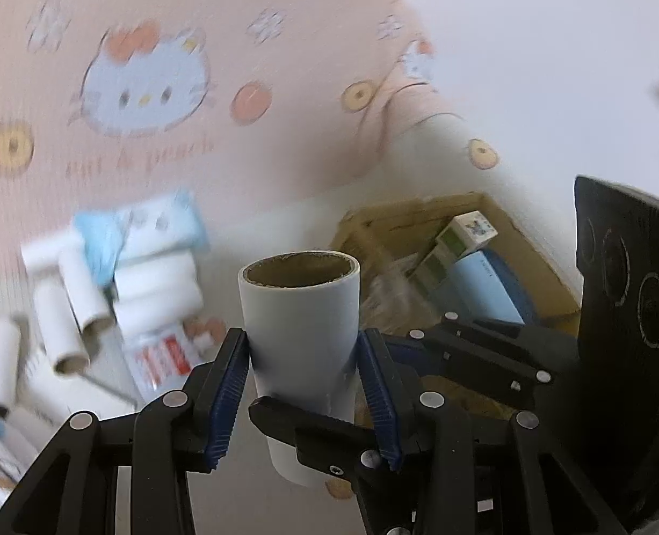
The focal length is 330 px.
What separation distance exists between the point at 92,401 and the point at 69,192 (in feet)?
0.848

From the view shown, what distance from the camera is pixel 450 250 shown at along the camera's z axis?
16.60 inches

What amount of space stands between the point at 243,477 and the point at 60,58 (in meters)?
0.507

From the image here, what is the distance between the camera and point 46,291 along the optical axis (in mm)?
259

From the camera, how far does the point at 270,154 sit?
0.517 m

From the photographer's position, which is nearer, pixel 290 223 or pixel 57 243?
pixel 57 243

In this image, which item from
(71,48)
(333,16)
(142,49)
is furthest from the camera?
(333,16)

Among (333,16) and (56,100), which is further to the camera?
(333,16)

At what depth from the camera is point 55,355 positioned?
226mm

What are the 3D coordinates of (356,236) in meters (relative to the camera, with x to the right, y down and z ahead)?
(0.023, -0.026, 0.277)

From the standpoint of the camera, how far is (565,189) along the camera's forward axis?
43.6cm

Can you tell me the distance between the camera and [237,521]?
9.55 inches

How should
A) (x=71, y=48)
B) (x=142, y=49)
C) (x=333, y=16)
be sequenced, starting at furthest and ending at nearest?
1. (x=333, y=16)
2. (x=142, y=49)
3. (x=71, y=48)

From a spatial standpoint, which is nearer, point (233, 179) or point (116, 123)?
point (116, 123)

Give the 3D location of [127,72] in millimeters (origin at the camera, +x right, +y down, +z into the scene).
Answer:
(-249, -240, 300)

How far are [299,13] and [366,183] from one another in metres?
0.346

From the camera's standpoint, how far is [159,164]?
15.84 inches

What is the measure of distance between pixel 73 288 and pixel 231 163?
0.302 metres

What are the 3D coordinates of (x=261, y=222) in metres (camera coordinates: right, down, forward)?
(-0.106, -0.070, 0.506)

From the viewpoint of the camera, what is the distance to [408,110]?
52.1 cm

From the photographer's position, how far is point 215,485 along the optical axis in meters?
0.259

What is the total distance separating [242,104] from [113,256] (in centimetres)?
29.3

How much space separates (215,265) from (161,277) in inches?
3.61
